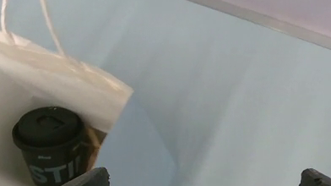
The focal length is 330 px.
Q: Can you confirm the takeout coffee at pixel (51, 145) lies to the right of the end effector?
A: No
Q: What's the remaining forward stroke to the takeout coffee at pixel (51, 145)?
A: Approximately 17.6 cm
